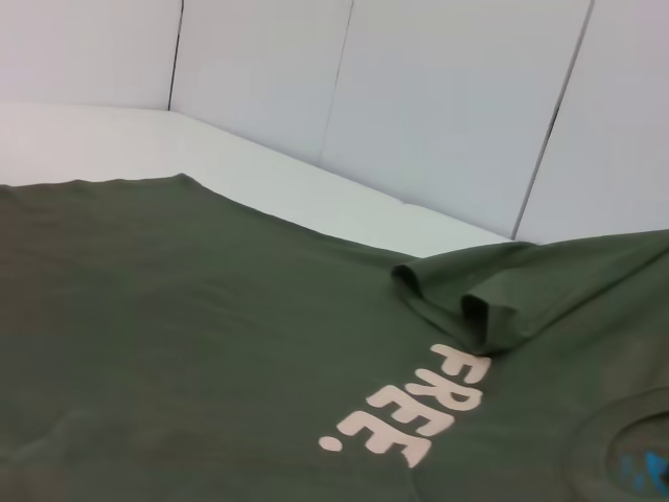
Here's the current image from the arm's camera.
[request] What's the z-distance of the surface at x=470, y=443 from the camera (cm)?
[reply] 38.9 cm
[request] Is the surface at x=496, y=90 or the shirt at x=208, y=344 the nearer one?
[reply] The shirt at x=208, y=344
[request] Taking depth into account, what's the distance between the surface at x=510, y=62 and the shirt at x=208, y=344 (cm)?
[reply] 69.0 cm
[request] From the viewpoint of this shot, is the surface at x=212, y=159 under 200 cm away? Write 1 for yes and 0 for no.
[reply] 1
